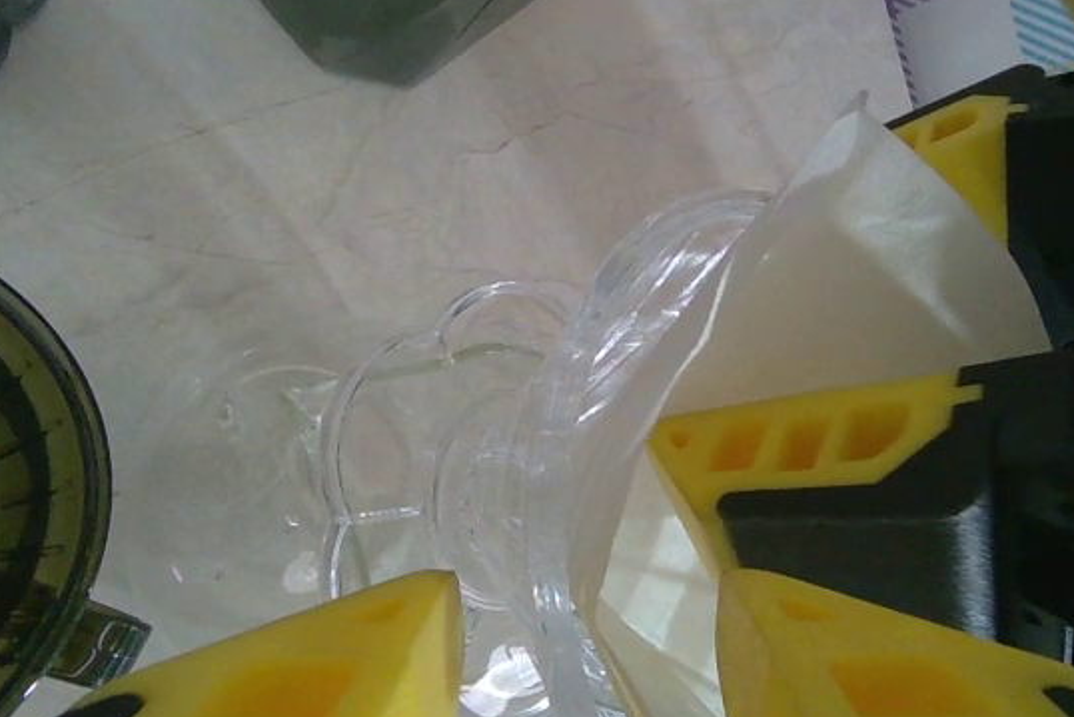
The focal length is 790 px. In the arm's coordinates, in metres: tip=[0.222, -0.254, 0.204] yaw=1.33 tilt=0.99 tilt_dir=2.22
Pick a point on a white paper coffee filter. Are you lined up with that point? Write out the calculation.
White paper coffee filter: pixel (865, 262)
Spot straight below the gripper: (134, 558)
Error right in the image ≈ 0.048 m
Error up in the image ≈ 0.051 m
Image right, in the arm's axes = (cos(yaw), sin(yaw)) = (cos(1.33), sin(1.33)) = (0.238, 0.971)
Image up, in the arm's axes = (-sin(yaw), cos(yaw)) = (-0.971, 0.238)
Move = error right × image right + error up × image up = 0.048 × (0.238, 0.971) + 0.051 × (-0.971, 0.238) = (-0.038, 0.059) m
Goal = tip + move = (0.222, -0.254) + (-0.038, 0.059) = (0.184, -0.195) m
Length of the move = √((-0.038)² + 0.059²) = 0.070 m
Lined up (within 0.02 m)? 0.070 ≥ 0.02, so no
